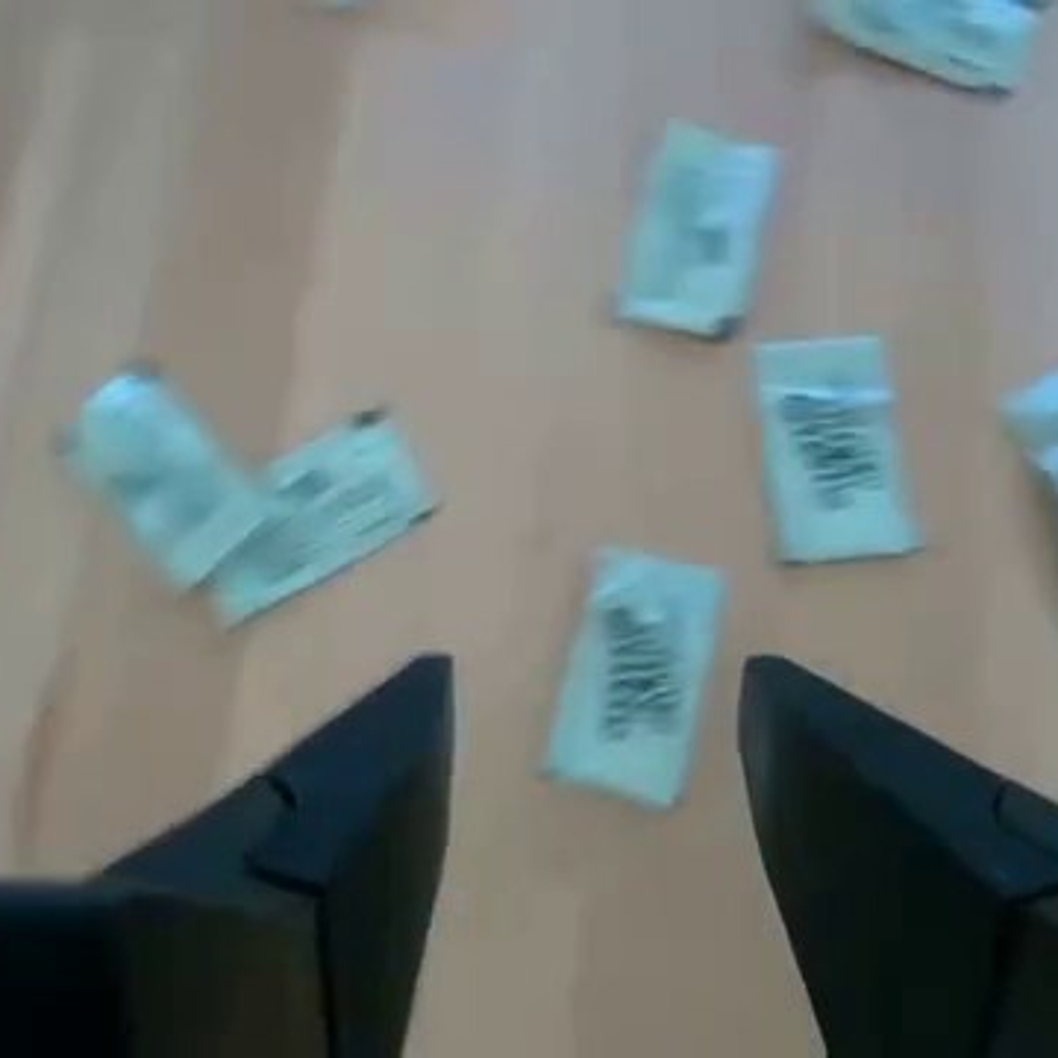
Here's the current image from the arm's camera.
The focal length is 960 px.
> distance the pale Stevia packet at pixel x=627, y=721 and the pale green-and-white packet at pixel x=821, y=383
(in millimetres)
106 mm
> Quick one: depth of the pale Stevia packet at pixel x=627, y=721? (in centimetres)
24.1 cm
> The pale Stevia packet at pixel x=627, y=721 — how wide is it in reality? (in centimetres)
3.5 cm
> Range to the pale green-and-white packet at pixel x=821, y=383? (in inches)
10.2 in
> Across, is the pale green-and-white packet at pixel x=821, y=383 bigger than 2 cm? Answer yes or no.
yes
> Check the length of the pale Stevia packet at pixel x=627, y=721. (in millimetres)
60 mm
